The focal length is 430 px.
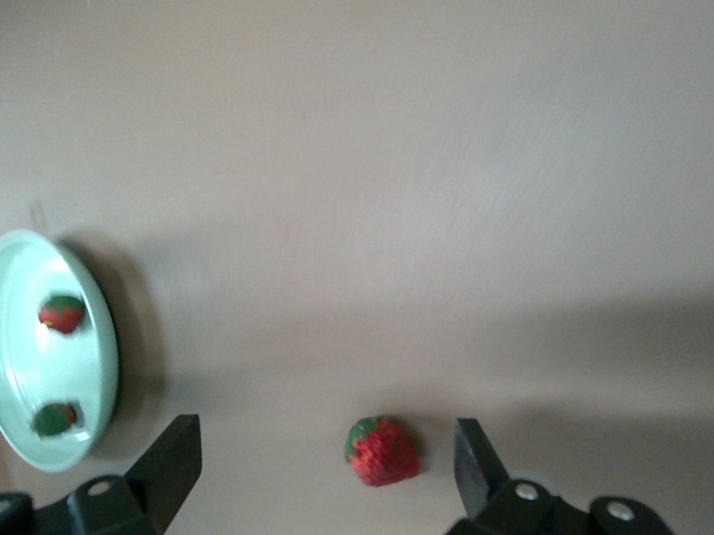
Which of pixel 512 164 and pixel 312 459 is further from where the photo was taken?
pixel 312 459

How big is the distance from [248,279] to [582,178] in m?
0.195

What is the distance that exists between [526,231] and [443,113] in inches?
2.75

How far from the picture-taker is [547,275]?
0.630 feet

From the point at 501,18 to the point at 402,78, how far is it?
5.2cm

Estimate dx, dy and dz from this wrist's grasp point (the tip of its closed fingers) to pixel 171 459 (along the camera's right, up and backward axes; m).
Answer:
(-0.045, 0.004, 0.038)

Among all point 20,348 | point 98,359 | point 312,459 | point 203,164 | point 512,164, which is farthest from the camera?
point 20,348

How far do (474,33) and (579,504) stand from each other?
0.221m

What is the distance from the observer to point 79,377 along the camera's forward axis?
0.364m

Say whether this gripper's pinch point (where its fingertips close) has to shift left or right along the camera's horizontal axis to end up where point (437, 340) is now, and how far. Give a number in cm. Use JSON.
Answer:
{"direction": "right", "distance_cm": 5.0}

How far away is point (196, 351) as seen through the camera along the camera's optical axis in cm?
30.2

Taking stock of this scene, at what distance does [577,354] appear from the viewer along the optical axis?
18.9cm

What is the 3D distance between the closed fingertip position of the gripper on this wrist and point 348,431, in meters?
0.090

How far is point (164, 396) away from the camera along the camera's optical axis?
322 mm

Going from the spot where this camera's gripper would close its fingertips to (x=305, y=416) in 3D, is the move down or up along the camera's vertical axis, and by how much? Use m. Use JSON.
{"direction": "down", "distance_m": 0.030}

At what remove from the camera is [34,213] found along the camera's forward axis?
1.289ft

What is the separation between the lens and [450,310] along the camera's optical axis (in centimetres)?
21.4

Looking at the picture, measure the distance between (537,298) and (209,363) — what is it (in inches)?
8.55

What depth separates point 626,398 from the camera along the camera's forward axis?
181mm

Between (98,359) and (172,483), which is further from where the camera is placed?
(98,359)

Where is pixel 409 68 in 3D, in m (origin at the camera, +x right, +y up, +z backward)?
(0.025, 0.101, -0.216)

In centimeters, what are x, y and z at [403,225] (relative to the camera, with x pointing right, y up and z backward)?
(2.2, 2.2, -22.3)

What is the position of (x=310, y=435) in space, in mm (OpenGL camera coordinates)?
(-30, -101, -260)

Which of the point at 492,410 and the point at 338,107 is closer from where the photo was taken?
the point at 492,410

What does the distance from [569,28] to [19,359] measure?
49.9cm

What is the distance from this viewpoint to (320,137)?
0.798ft

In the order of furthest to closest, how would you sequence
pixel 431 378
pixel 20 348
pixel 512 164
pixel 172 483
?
1. pixel 20 348
2. pixel 431 378
3. pixel 512 164
4. pixel 172 483
